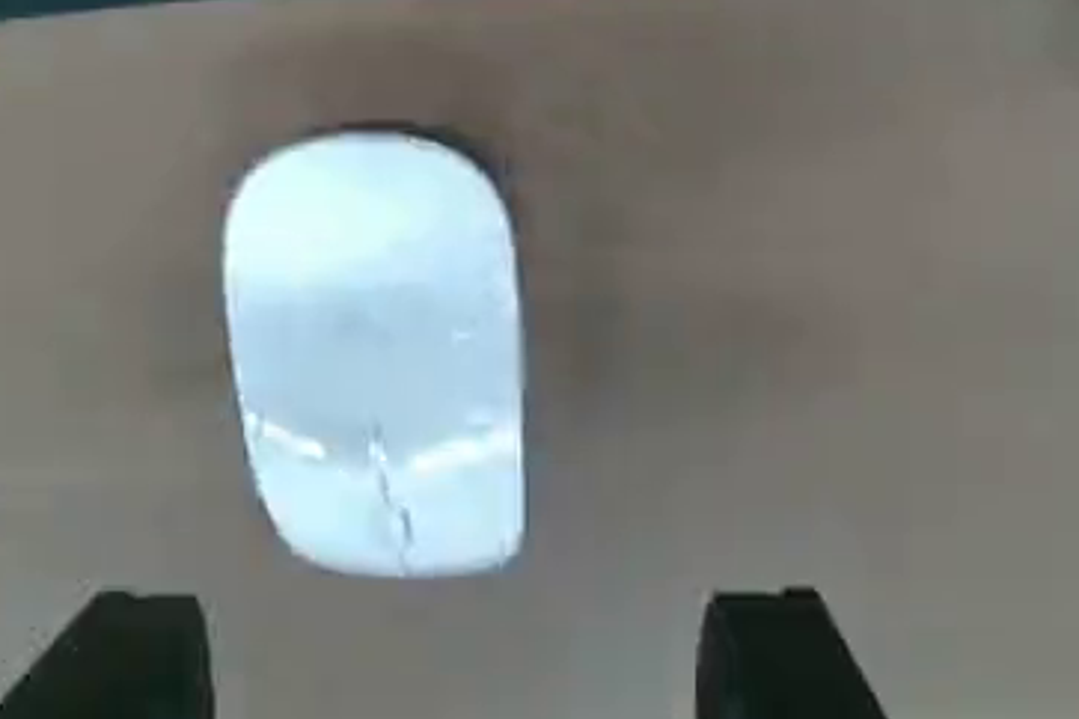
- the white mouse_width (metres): 0.06
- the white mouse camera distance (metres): 0.22
